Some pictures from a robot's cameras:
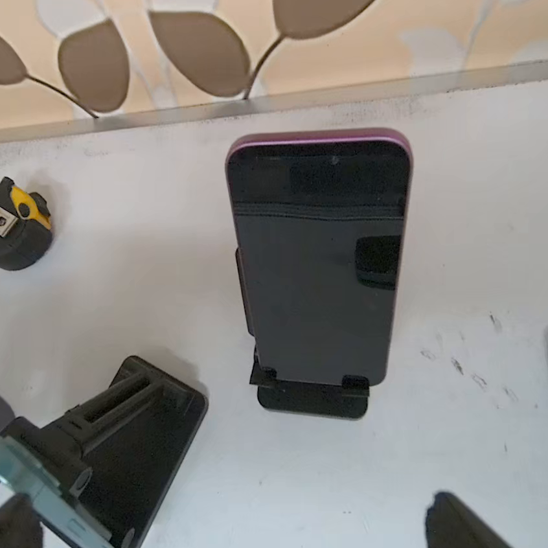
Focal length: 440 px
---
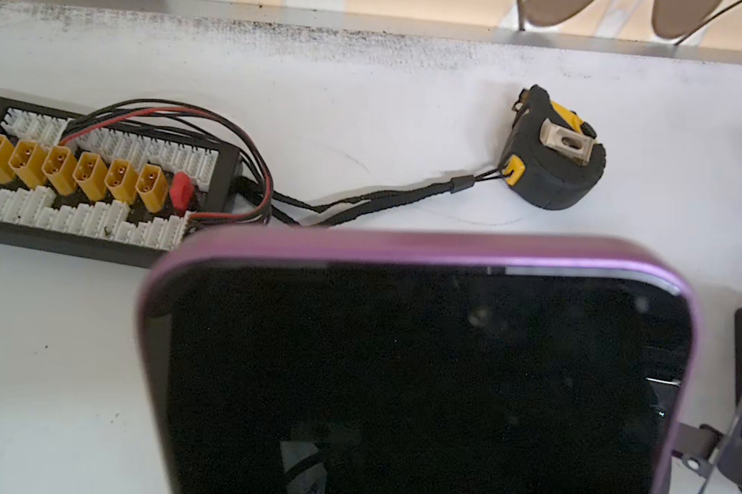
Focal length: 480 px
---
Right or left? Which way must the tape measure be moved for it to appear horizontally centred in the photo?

left

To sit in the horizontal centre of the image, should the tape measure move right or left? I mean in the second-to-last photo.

right

